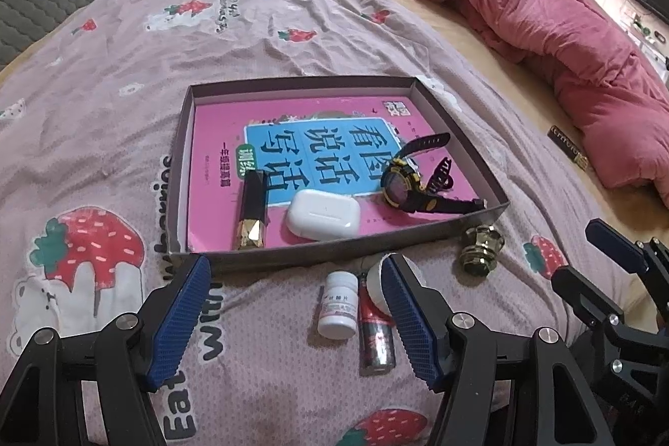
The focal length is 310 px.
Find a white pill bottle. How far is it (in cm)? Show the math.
Position in the image: (340, 304)
Endpoints: (319, 305), (358, 306)
Apparent size = √((358 - 319)² + (306 - 305)²) = 39 px
Physical size ≈ 2.7 cm
Distance from the camera = focal length · physical size / apparent size = 310 · 2.7 / 39 = 21.5 cm
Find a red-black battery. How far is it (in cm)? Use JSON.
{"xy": [374, 341], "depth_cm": 19.5}
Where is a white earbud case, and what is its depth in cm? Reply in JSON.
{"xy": [322, 214], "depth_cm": 24.3}
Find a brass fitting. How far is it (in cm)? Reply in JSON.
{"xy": [480, 251], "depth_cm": 22.8}
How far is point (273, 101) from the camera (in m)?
0.379
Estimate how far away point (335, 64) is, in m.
0.470
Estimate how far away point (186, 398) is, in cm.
16.3
